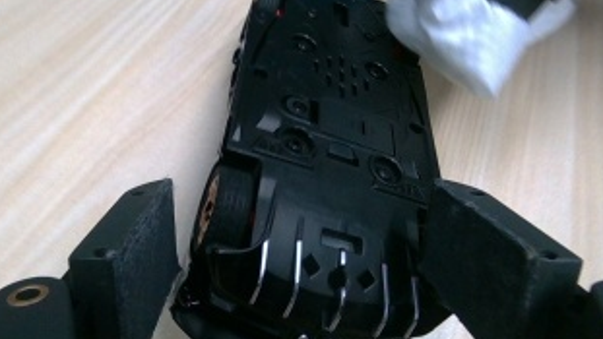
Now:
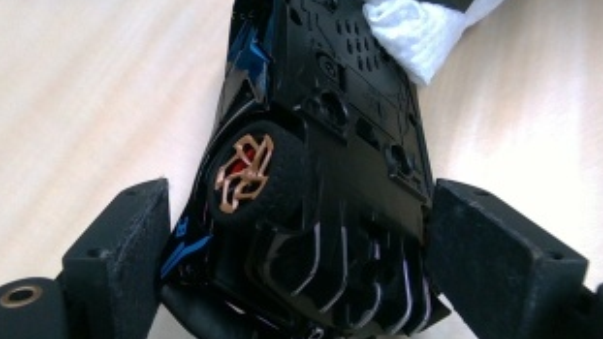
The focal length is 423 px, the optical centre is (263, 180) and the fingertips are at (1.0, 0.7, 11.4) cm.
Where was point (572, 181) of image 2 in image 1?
[566, 218]
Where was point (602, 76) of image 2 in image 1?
[591, 131]
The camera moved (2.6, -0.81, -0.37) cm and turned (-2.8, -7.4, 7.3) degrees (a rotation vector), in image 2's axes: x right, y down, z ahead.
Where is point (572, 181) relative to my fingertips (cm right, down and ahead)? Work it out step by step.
Match in image 1: (566, 218)
Lens distortion: small
Corrected for the turn = (566, 218) rotated by (2.8, 7.4, -7.3) degrees = (659, 154)
Shift in x = 659 - 572 = 87 px
Pixels from centre = 659 - 263 = 396 px
Depth = (focal length * move right - pixels from centre * move ahead) / shift = (423 * 2.6 - 396 * (-0.37)) / 87 = (1099.8 - (-146.52)) / 87 = 1246.32 / 87 = 14.3 cm
Right of the camera: about 10.6 cm
Down from the camera: about 0.0 cm
Offset = (right, down, depth) - fingertips = (10.6, 0.0, 14.3) - (1.0, 0.7, 11.4) = (9.6, -0.7, 2.9) cm
Between the fingers? no
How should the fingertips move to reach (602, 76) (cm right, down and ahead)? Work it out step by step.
Match in image 1: (591, 131)
Lens distortion: small
Corrected for the turn = (591, 131) rotated by (2.8, 7.4, -7.3) degrees = (681, 52)
Shift in x = 681 - 602 = 79 px
Pixels from centre = 681 - 263 = 418 px
Depth = (focal length * move right - pixels from centre * move ahead) / shift = (423 * 2.6 - 418 * (-0.37)) / 79 = (1099.8 - (-154.66)) / 79 = 1254.46 / 79 = 15.9 cm
Right of the camera: about 12.9 cm
Down from the camera: about -4.0 cm
Offset = (right, down, depth) - fingertips = (12.9, -4.0, 15.9) - (1.0, 0.7, 11.4) = (11.9, -4.7, 4.5) cm
Between the fingers? no
